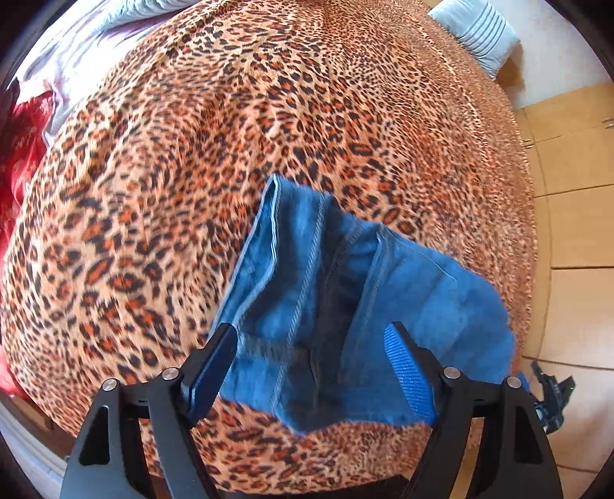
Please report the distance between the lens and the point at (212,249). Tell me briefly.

Depth: 175 millimetres.

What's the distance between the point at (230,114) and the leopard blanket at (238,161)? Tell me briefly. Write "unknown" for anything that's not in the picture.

I'd say 54 millimetres.

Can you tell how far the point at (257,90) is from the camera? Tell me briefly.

Maybe 195 millimetres.

